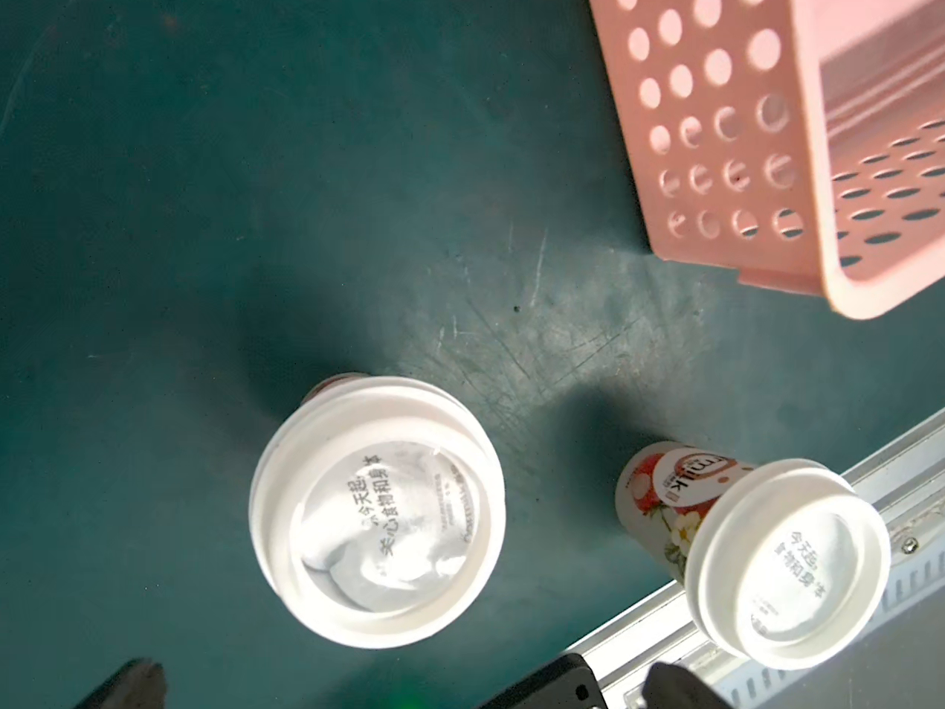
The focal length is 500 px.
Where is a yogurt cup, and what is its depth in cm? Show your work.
Pixel: (767, 538)
Edges: (689, 602), (824, 466)
Span in pixels = √((824 - 689)² + (602 - 466)²) = 192 px
True span ≈ 6.3 cm
Depth = focal length × true span / span in pixels = 500 × 6.3 / 192 = 16.4 cm
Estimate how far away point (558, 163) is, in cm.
19.0
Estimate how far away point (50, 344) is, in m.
0.168
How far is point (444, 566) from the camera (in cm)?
13.8
